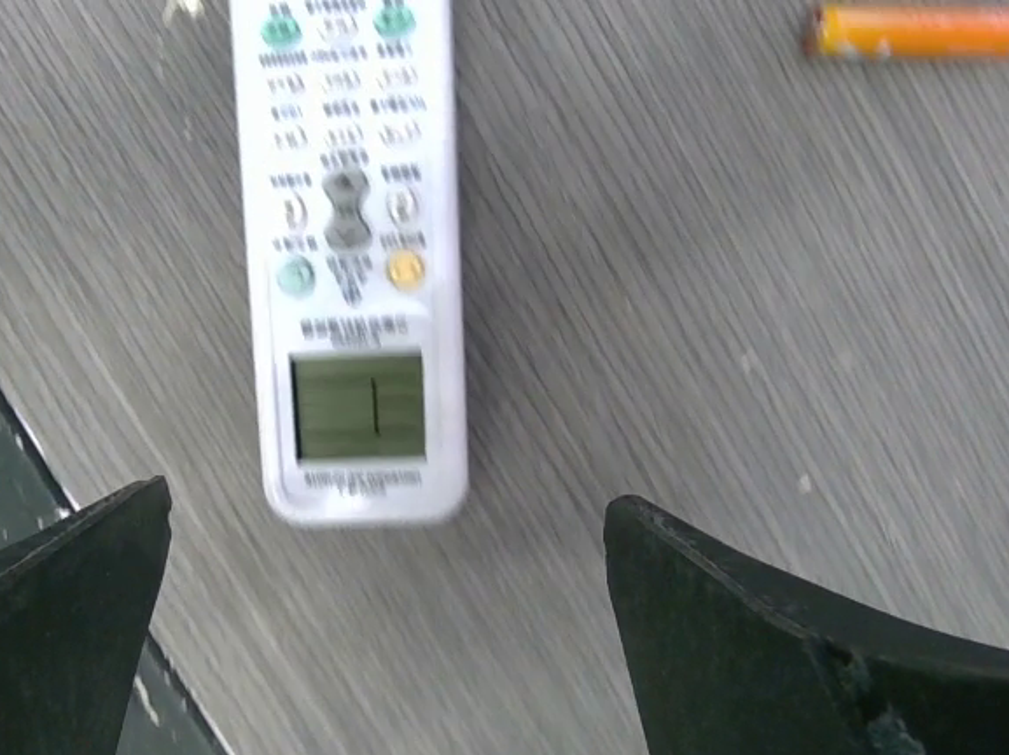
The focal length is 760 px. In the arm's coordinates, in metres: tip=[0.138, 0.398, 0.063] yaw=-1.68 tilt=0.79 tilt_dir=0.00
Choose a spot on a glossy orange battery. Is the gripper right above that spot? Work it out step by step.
Glossy orange battery: pixel (885, 35)
Spot straight below the gripper: (397, 483)
Error right in the picture ≈ 0.108 m
Error up in the picture ≈ 0.101 m
Picture right, in the arm's axes = (cos(yaw), sin(yaw)) = (cos(-1.68), sin(-1.68)) = (-0.109, -0.994)
Picture up, in the arm's axes = (-sin(yaw), cos(yaw)) = (0.994, -0.109)
Move = error right × picture right + error up × picture up = 0.108 × (-0.109, -0.994) + 0.101 × (0.994, -0.109) = (0.089, -0.118) m
New position = tip + move = (0.138, 0.398) + (0.089, -0.118) = (0.227, 0.280) m
Length of the move = √(0.089² + (-0.118)²) = 0.148 m
Lined up (within 0.02 m)? 0.148 ≥ 0.02, so no
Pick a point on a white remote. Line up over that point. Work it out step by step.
White remote: pixel (345, 74)
Spot straight below the gripper: (397, 483)
Error right in the picture ≈ -0.011 m
Error up in the picture ≈ 0.090 m
Picture right, in the arm's axes = (cos(yaw), sin(yaw)) = (cos(-1.68), sin(-1.68)) = (-0.109, -0.994)
Picture up, in the arm's axes = (-sin(yaw), cos(yaw)) = (0.994, -0.109)
Move = error right × picture right + error up × picture up = -0.011 × (-0.109, -0.994) + 0.090 × (0.994, -0.109) = (0.091, 0.001) m
New position = tip + move = (0.138, 0.398) + (0.091, 0.001) = (0.229, 0.399) m
Length of the move = √(0.091² + 0.001²) = 0.091 m
Lined up to begin with (within 0.02 m)? 0.091 ≥ 0.02, so no
